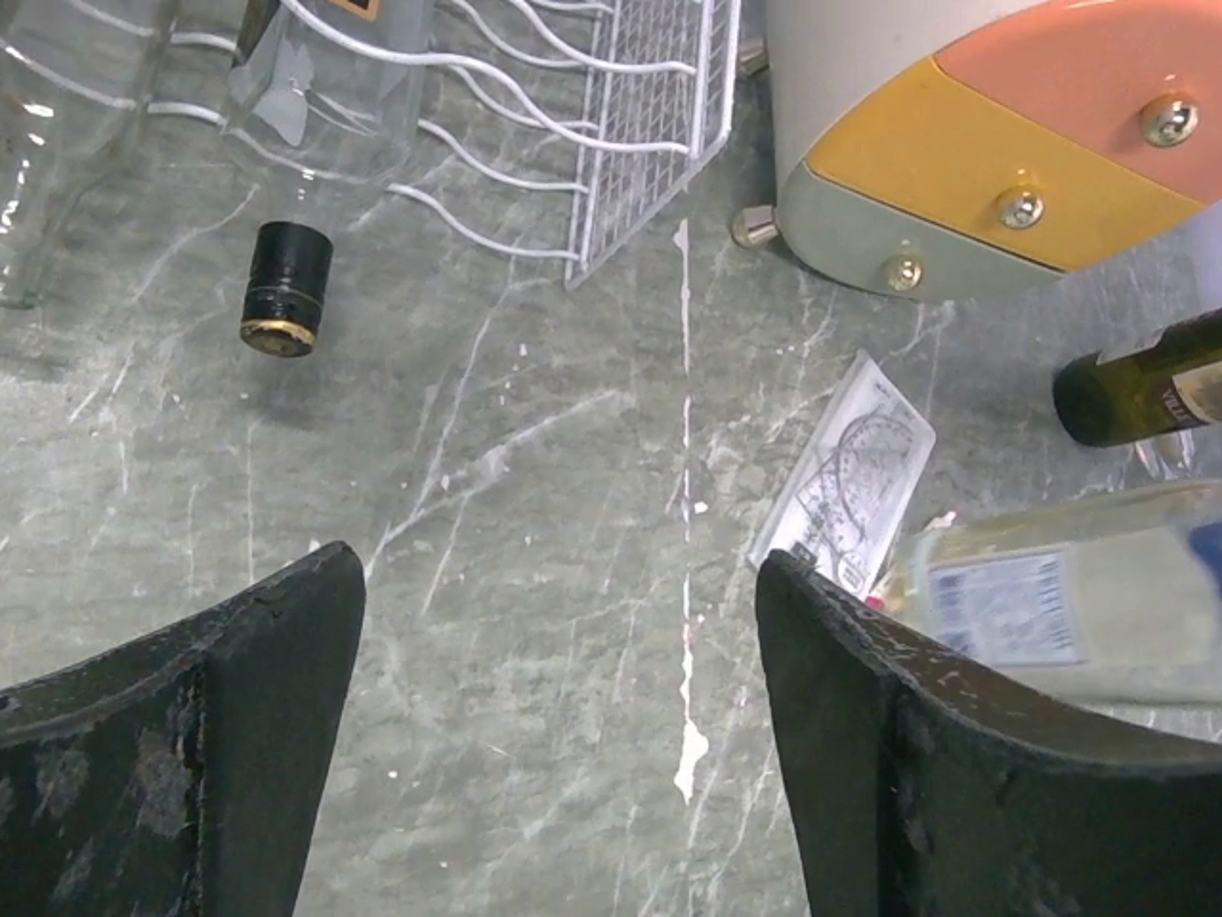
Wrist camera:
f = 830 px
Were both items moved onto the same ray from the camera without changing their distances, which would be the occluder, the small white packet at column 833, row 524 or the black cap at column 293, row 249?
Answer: the black cap
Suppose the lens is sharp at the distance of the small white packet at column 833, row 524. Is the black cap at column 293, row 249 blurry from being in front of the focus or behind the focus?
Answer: in front of the focus
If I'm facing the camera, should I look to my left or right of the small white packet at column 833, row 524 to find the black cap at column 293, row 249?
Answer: right
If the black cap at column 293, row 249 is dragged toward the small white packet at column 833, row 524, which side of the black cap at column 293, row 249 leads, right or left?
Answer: right
